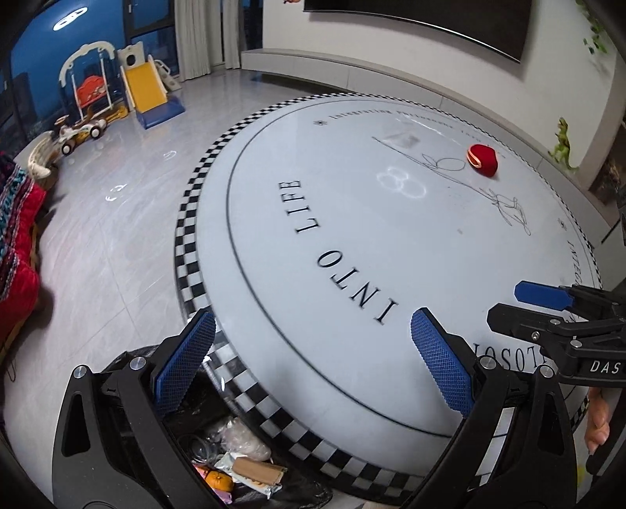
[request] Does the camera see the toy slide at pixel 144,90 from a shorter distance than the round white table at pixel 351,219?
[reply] No.
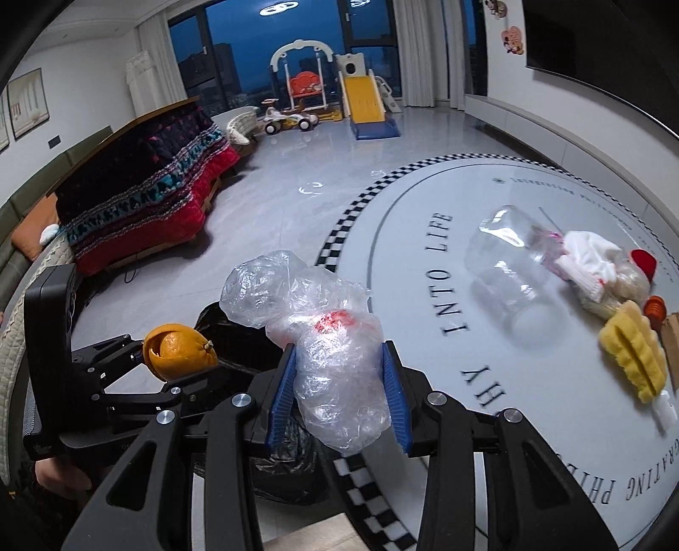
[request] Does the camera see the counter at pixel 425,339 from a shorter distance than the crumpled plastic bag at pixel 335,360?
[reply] No.
